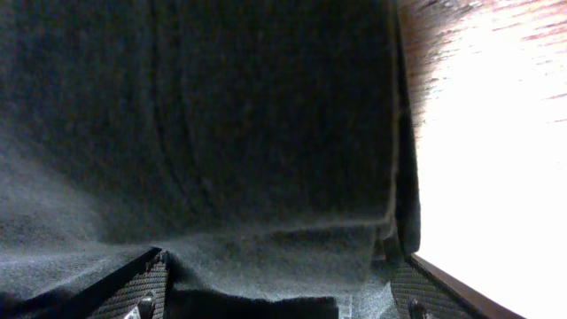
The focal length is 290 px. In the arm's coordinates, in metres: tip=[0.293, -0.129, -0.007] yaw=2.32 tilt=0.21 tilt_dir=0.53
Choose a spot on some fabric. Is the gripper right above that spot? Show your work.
Fabric: at (199, 113)
Spot straight below the gripper: (280, 258)
Gap right in the image ≈ -0.020 m
Gap up in the image ≈ 0.052 m
Image right, in the arm's axes = (cos(yaw), sin(yaw)) = (cos(2.32), sin(2.32)) = (-0.681, 0.732)
Image up, in the arm's axes = (-sin(yaw), cos(yaw)) = (-0.732, -0.681)
Move = gap right × image right + gap up × image up = -0.020 × (-0.681, 0.732) + 0.052 × (-0.732, -0.681) = (-0.024, -0.050) m
Goal = tip + move = (0.293, -0.129) + (-0.024, -0.050) = (0.269, -0.179) m
Distance to move = √((-0.024)² + (-0.050)²) = 0.055 m
Lined up (within 0.02 m)? 0.055 ≥ 0.02, so no
